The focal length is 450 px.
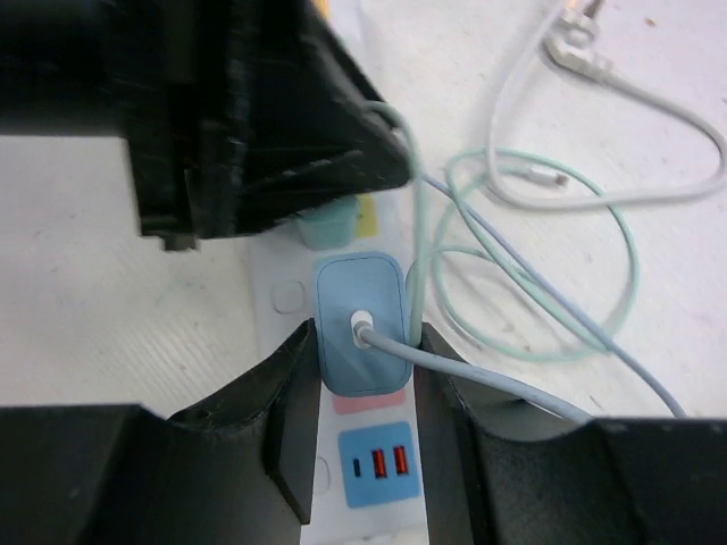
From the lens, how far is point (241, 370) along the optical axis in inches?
9.38

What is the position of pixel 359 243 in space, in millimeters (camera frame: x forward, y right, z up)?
(253, -7, 20)

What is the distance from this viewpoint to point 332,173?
0.157 metres

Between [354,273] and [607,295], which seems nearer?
[354,273]

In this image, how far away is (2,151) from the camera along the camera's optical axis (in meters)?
0.255

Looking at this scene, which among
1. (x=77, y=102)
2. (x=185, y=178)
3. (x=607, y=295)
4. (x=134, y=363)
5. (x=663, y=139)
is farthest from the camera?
(x=663, y=139)

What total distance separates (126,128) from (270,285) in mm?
149

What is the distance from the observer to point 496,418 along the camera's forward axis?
0.074 meters

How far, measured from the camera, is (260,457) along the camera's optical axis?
6.0 cm

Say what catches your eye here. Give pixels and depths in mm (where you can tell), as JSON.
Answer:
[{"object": "strip", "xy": [284, 298], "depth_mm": 241}, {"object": "lavender cable", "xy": [500, 386]}, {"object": "light blue plug", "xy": [361, 298], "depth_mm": 133}]

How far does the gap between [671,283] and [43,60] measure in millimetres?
301

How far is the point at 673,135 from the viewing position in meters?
0.280

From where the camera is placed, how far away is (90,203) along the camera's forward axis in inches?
9.90

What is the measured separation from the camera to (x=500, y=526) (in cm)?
6.3

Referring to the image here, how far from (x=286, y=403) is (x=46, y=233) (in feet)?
0.777

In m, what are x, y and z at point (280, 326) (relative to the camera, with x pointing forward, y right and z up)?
(0.238, -0.049, -0.025)

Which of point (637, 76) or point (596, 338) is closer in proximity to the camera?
point (596, 338)

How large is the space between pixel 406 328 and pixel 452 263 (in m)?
0.131
